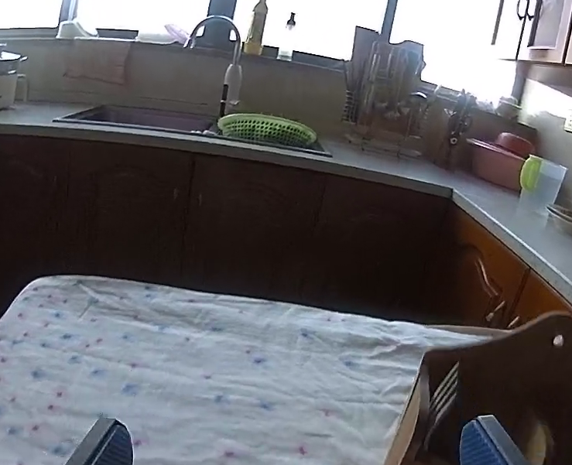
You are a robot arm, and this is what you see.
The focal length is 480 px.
- What distance separates the spot at (348, 135) from the camera?
- 5 ft
- In this image, is the spot at (330, 173) over 6.5 ft away from the camera? Write 1 for yes and 0 for no.
- 0
- The spot at (384, 40) vs the spot at (231, 346): is the first one nearer the camera? Write 1 for yes and 0 for no.
- 0
- How far do you reckon the spot at (330, 173) is from the spot at (82, 114)?
- 3 ft
- Compute the depth of the spot at (180, 93) in camera coordinates.
- 5 ft
- the spot at (394, 324) vs the spot at (82, 114), which is further away
- the spot at (82, 114)
